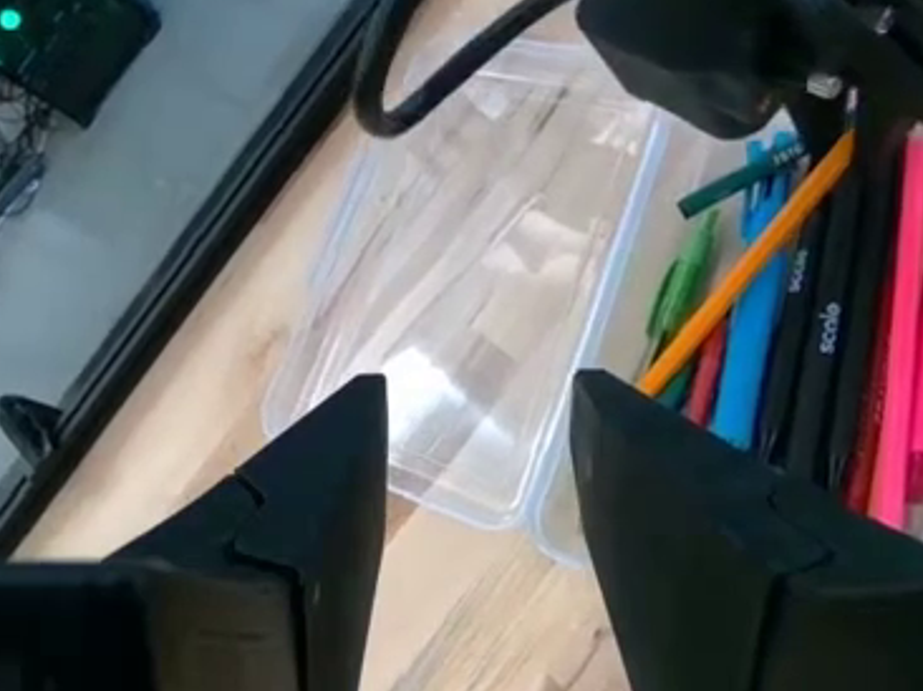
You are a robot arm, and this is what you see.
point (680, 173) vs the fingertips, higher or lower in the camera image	higher
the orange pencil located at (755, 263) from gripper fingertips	0.22 meters
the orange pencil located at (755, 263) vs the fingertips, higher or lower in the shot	higher
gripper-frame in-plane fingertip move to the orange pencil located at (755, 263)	right: 0.11 meters, then down: 0.04 meters
